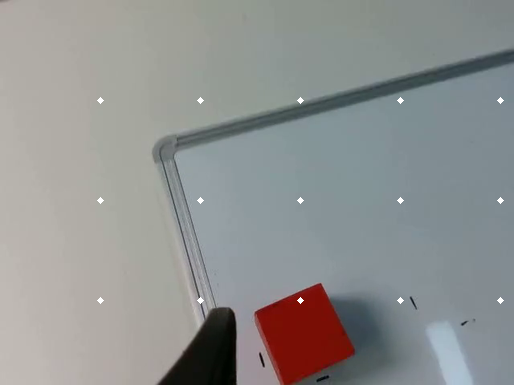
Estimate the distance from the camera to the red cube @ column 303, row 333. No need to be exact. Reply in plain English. Roughly 31 centimetres from the viewpoint.
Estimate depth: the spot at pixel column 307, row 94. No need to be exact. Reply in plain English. Somewhere near 47 centimetres.
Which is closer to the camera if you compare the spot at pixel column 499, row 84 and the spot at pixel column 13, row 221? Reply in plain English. That would be the spot at pixel column 13, row 221.
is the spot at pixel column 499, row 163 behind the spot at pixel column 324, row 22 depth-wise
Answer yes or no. No
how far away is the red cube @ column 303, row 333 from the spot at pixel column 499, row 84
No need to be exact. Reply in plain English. My estimate is 32 centimetres.
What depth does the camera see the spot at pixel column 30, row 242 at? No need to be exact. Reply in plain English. Depth: 39 centimetres.
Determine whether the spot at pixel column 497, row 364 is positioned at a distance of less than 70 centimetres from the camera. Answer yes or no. Yes
